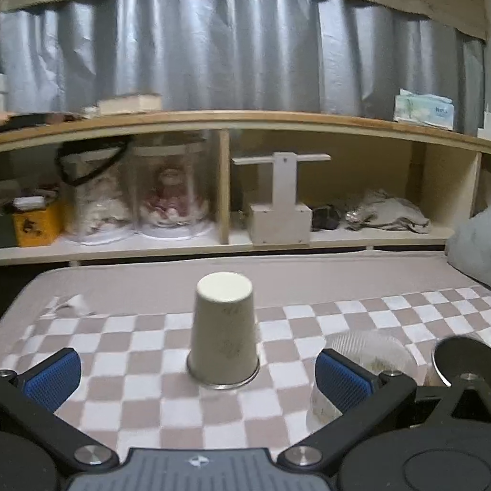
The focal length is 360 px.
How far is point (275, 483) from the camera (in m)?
0.053
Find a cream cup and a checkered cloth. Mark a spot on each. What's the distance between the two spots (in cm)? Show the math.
Cream cup: at (223, 333), depth ≈ 34.2 cm
Checkered cloth: at (151, 350), depth ≈ 42.0 cm
Difference across the image ≈ 8.8 cm
Depth difference = 42.0 - 34.2 = 7.8 cm
Distance = √(difference across the image² + depth difference²) = √(8.8² + 7.8²) = 11.8 cm
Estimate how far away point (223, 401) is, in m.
0.348
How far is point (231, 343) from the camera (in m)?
0.346
